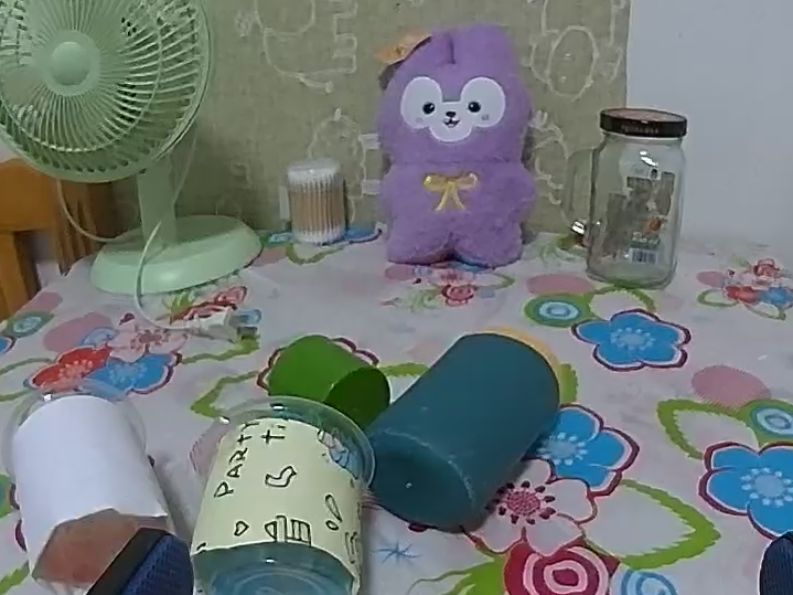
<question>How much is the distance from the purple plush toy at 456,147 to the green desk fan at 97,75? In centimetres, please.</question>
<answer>Around 30.4 centimetres.</answer>
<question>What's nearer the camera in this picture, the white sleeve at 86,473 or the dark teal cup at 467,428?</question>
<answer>The white sleeve.</answer>
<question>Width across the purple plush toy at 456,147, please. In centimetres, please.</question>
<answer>Around 12.9 centimetres.</answer>
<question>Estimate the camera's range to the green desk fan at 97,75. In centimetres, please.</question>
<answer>Around 43.1 centimetres.</answer>
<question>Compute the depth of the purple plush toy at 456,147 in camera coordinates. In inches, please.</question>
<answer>Around 22.2 inches.</answer>
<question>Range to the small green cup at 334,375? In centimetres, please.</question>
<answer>Around 34.1 centimetres.</answer>
